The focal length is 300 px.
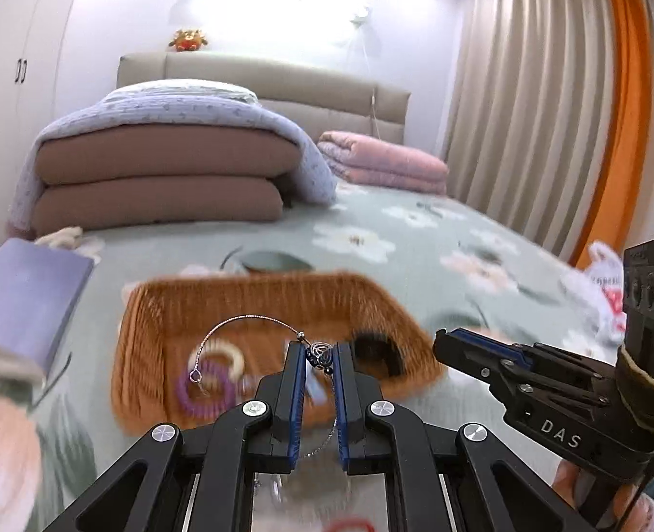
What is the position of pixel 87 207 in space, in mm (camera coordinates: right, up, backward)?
(-494, 126, -463)

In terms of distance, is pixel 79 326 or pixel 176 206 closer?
pixel 79 326

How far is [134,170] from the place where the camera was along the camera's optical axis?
50.2cm

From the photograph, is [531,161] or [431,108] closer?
[531,161]

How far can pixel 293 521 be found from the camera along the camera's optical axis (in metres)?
0.158

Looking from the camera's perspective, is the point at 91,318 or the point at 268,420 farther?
the point at 91,318

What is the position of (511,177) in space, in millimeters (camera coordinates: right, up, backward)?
(1201, 581, -1613)

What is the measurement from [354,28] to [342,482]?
227.7 centimetres

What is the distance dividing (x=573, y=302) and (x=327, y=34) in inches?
78.38

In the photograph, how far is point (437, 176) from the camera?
4.813 ft

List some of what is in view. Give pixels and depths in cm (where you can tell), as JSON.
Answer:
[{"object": "cream bracelet", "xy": [229, 356]}, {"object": "thin silver necklace", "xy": [319, 356]}, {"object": "purple-grey box", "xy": [23, 300]}, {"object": "orange wicker basket", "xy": [260, 288], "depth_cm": 33.0}, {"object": "pink blanket", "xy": [386, 162], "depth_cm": 132.7}, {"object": "purple spiral hair tie", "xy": [202, 394]}]

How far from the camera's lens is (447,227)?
0.952m

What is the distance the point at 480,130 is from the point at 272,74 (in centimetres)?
145.2

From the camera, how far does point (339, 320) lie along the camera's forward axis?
0.374m

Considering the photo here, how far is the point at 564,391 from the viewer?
9.3 centimetres

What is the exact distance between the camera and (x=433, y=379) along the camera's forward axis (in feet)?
0.776

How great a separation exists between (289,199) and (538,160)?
1.565m

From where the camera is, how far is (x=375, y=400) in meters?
0.082
